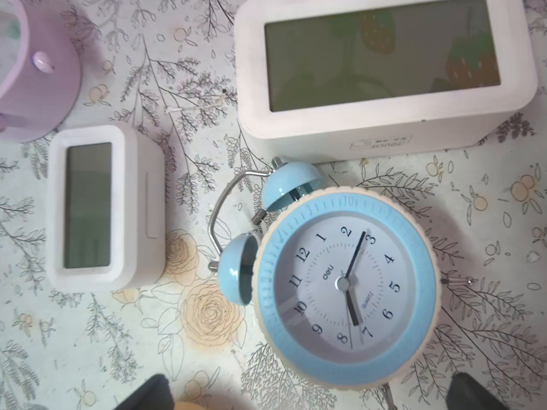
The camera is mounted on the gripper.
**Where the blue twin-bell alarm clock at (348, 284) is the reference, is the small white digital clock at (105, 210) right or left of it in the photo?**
left

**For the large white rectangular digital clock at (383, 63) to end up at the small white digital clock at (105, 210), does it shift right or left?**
left

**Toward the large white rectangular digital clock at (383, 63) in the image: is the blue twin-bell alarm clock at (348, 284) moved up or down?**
up

